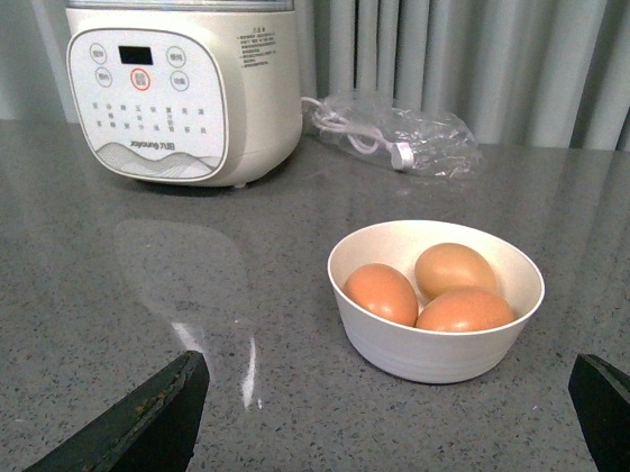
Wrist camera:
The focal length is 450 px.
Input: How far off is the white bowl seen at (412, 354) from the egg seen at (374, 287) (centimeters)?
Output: about 4.6 cm
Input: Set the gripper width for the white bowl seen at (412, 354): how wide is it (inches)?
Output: about 4.1 in
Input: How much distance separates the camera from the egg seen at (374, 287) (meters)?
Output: about 0.246 m
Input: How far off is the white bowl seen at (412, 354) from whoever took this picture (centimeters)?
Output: about 21.7 cm
